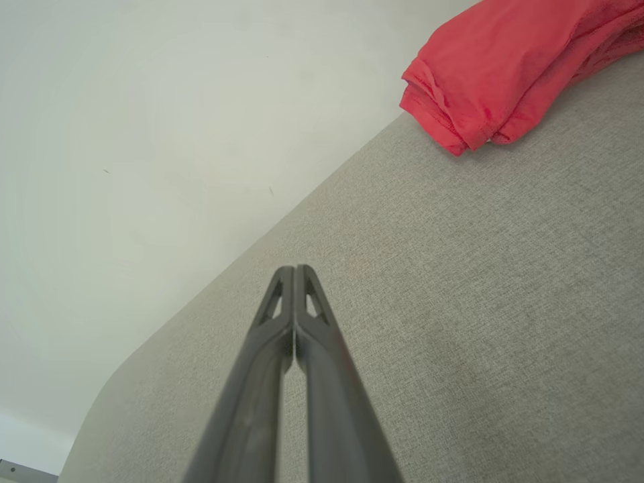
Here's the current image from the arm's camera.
**Question:** So how far away from us is the surface at [567, 441] in this picture?
Options: 22.4 cm | 14.2 cm
**Answer:** 14.2 cm

**Question:** Depth to the surface at [558, 435], please.
Options: 14.5 cm | 8.8 cm | 23.9 cm | 5.3 cm
**Answer:** 14.5 cm

**Question:** For this image, determine the depth of the surface at [104, 341].
Options: 146.0 cm | 82.2 cm
**Answer:** 82.2 cm

**Question:** how far away is the surface at [415, 420] from the camera in this shot
Options: 10.3 cm | 18.6 cm
**Answer:** 18.6 cm

**Question:** How far back is the surface at [437, 194] relative to the surface at [587, 437], as seen by the camera?
Options: 5.3 cm | 8.6 cm | 23.2 cm | 14.2 cm
**Answer:** 14.2 cm

**Question:** How far does the surface at [528, 246] lie from the point of view of this shot?
Options: 54.5 cm | 19.8 cm | 38.9 cm | 27.8 cm
**Answer:** 19.8 cm

